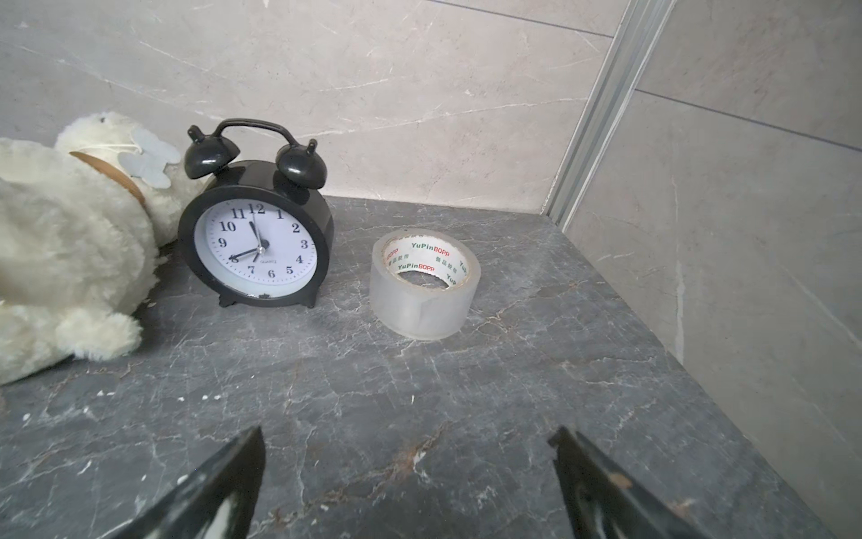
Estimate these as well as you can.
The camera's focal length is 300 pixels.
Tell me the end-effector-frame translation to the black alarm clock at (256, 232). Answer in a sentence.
The displacement from the fingertips to the black alarm clock at (256, 232) in the end-effector frame is 11.8cm to the left, 1.2cm up and 14.5cm forward.
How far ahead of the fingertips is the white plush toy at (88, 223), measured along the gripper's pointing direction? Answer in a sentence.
The along-axis distance from the fingertips to the white plush toy at (88, 223) works out to 11.0cm.
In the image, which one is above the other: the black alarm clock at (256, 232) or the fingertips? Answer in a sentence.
The black alarm clock at (256, 232) appears above the fingertips in the image.
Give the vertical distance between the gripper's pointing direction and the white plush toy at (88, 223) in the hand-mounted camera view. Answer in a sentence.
The TCP, moving up or down in the tool frame to center on the white plush toy at (88, 223), needs to go 3.0cm up.
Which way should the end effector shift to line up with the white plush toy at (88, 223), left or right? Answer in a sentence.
Measured against the claw, the white plush toy at (88, 223) lies left.
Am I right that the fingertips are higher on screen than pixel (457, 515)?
Yes.
